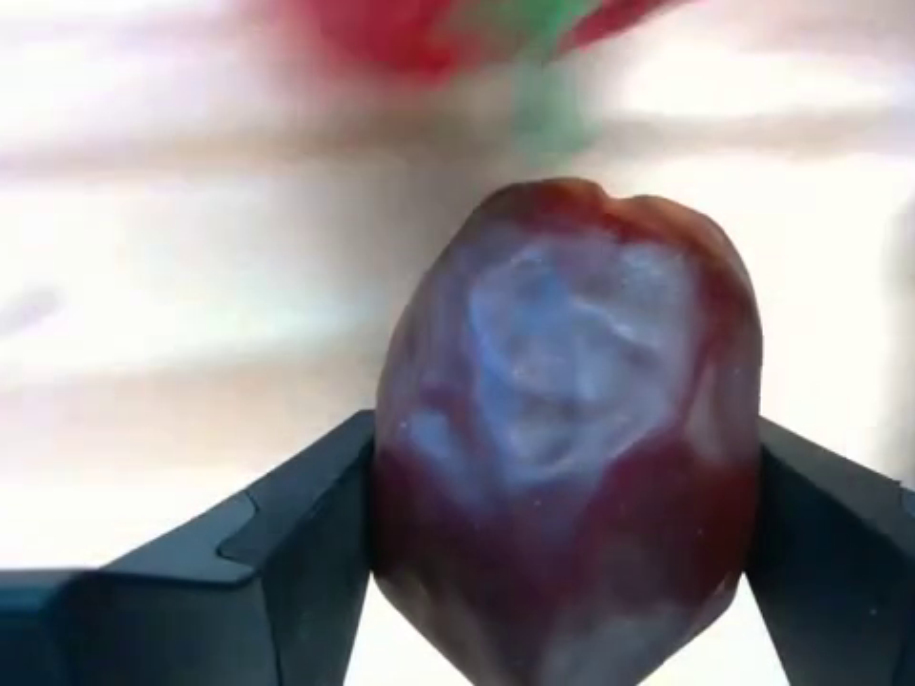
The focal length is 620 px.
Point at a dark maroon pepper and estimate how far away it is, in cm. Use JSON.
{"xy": [569, 448], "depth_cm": 7.3}
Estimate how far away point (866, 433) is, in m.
0.162
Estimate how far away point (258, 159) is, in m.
0.111
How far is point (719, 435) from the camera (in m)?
0.079
